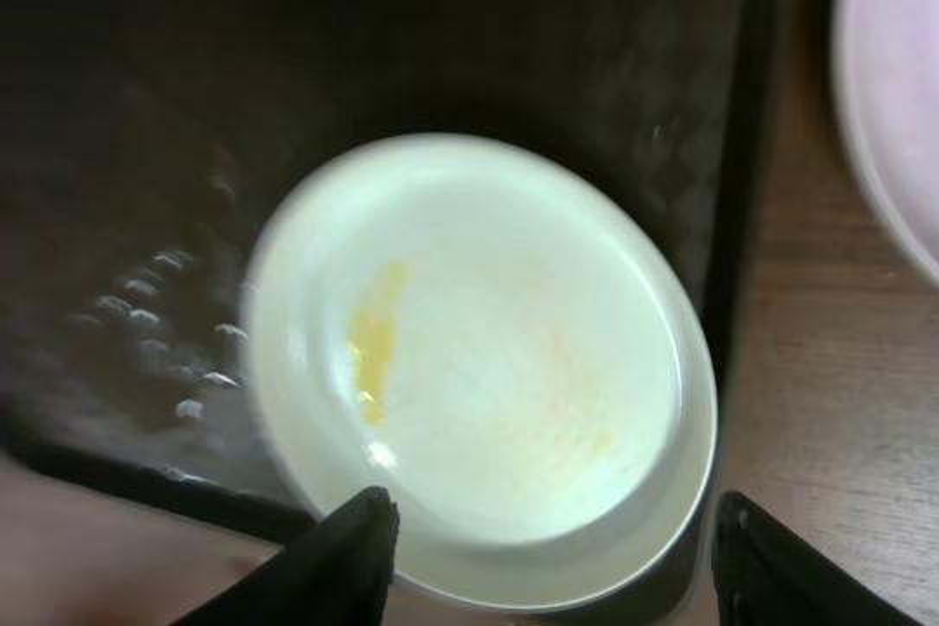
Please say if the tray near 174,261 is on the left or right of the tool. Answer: Left
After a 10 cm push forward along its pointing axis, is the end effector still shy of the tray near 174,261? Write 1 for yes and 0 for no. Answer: 1
